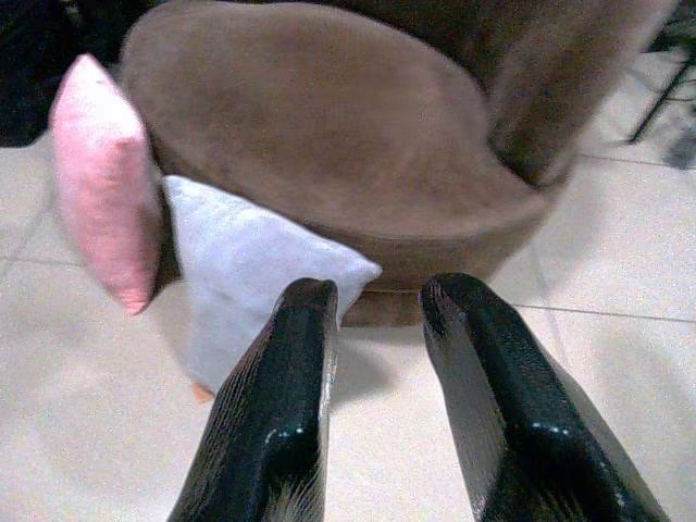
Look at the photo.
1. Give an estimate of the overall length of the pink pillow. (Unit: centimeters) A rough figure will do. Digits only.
46
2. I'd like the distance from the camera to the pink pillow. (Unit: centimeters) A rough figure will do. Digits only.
67
